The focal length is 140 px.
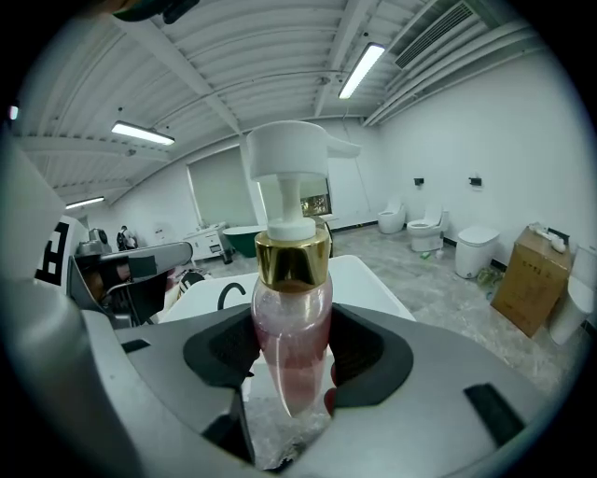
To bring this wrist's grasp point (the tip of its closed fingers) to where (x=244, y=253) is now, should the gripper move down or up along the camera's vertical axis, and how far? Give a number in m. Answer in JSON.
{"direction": "down", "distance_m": 0.294}

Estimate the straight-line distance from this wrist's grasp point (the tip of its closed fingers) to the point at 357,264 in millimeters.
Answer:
936

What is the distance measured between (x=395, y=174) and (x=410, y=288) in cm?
259.0

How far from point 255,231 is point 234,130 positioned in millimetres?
2053

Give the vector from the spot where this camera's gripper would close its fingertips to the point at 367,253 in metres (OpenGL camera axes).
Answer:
(1.070, -0.211, -1.956)

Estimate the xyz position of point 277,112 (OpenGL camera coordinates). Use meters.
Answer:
(-0.439, 2.450, -2.235)

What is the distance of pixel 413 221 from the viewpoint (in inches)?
72.98

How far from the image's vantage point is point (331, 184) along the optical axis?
3.003 m

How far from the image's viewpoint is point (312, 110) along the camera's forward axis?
89.93 inches

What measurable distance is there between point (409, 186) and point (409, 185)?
3.3 centimetres

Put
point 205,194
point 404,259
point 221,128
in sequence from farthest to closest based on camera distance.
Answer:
point 205,194 > point 221,128 > point 404,259

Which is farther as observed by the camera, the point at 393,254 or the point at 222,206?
the point at 222,206

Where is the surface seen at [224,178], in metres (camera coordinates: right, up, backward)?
(-1.737, 1.332, -2.891)

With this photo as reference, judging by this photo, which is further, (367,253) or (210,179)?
(210,179)

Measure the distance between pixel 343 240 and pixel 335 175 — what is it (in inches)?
57.56

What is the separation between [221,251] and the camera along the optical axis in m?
2.828

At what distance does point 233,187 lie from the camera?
2959 millimetres

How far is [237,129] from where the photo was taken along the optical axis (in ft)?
7.320

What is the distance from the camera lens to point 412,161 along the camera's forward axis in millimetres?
2042

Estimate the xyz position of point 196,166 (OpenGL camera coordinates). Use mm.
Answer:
(-2509, 1698, -2764)

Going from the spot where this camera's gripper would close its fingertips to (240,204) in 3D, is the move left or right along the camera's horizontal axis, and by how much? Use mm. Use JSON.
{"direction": "left", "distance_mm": 1372}

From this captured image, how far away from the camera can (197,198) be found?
2973 millimetres

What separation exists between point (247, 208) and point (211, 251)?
49.93 inches

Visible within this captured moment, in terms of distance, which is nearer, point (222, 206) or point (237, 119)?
point (237, 119)

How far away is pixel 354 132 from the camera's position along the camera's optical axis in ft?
8.709

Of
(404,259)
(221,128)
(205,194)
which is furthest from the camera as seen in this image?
(205,194)

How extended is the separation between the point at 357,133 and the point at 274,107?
1883 mm
